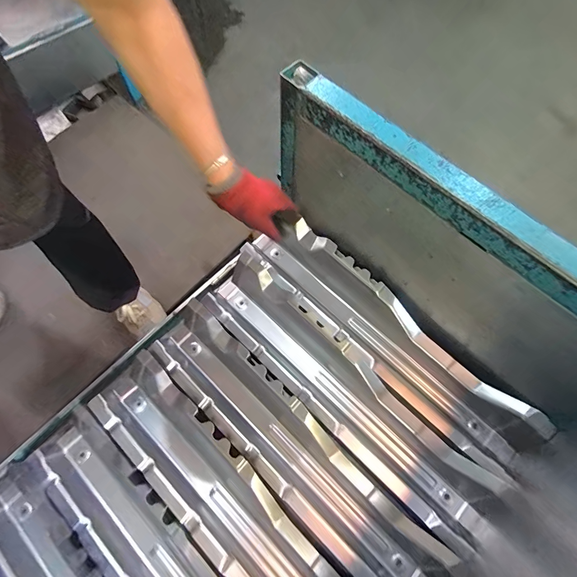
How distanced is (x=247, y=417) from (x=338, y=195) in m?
0.412

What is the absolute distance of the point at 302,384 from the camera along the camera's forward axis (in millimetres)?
587

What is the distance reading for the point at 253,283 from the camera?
659 mm

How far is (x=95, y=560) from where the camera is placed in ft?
1.658

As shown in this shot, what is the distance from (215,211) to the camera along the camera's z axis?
3.753 feet

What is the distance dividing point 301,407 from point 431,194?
0.378m

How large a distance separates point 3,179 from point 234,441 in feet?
1.667

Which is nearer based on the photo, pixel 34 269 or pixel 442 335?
pixel 442 335

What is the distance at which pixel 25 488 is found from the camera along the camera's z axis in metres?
0.532

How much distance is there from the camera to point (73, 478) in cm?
56.7

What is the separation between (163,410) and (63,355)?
51.6 centimetres

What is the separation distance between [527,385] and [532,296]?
8.52 inches

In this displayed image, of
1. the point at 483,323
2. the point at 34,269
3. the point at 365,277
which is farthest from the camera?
the point at 34,269

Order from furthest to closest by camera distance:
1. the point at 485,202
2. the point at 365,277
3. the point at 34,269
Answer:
1. the point at 34,269
2. the point at 365,277
3. the point at 485,202

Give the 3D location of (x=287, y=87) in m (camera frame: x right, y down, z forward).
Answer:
(-0.002, -0.268, 0.440)

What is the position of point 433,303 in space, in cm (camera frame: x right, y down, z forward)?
(24.2, 2.5, 55.0)

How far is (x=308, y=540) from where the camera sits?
1.694 feet

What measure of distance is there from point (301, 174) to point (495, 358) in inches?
17.23

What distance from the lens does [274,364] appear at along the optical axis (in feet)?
1.947

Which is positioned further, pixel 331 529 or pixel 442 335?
pixel 442 335

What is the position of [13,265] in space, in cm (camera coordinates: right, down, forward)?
(-75.7, -6.3, 90.9)

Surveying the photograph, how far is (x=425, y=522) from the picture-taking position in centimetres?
50.5

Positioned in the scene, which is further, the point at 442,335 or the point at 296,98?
the point at 442,335
